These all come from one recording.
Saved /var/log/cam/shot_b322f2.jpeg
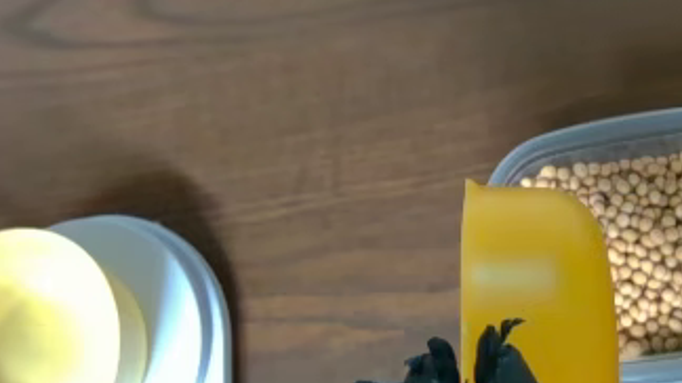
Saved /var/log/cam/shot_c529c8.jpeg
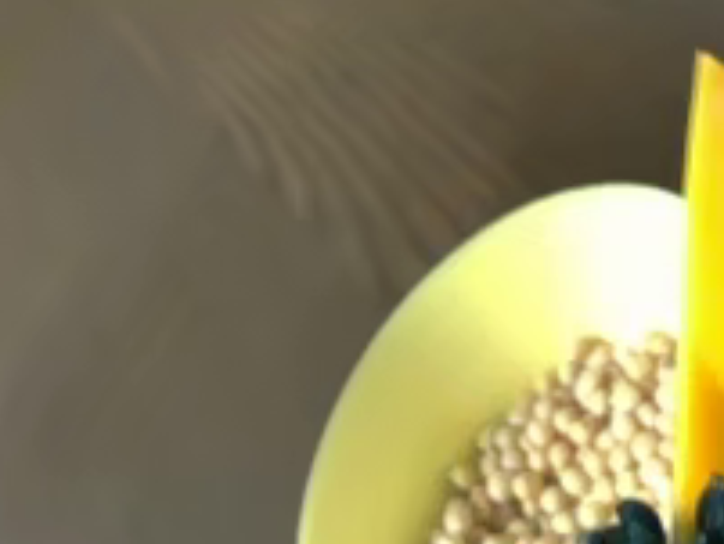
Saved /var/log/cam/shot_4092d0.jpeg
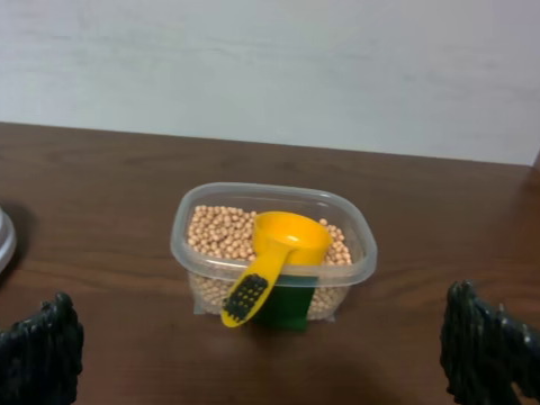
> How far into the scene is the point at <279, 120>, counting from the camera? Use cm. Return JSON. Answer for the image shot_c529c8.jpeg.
{"estimate_cm": 58.7}
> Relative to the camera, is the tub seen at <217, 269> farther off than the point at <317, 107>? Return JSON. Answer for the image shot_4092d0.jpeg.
{"estimate": false}
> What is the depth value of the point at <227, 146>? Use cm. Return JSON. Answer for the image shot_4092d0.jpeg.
{"estimate_cm": 59.1}
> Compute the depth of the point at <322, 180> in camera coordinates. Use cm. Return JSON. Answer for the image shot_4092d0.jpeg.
{"estimate_cm": 52.8}
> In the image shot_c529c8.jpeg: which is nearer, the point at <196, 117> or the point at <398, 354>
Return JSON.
{"estimate": "point at <398, 354>"}
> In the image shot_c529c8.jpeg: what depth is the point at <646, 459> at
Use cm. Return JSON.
{"estimate_cm": 25.7}
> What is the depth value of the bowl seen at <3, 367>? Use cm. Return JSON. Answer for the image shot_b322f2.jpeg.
{"estimate_cm": 38.7}
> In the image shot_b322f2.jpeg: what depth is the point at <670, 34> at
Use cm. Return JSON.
{"estimate_cm": 37.9}
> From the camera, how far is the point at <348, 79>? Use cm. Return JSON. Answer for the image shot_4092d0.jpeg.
{"estimate_cm": 56.7}
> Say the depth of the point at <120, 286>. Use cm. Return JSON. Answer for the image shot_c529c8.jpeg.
{"estimate_cm": 61.0}
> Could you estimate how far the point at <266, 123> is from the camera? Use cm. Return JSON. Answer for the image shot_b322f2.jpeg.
{"estimate_cm": 43.3}
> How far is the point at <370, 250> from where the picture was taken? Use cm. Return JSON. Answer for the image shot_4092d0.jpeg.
{"estimate_cm": 28.1}
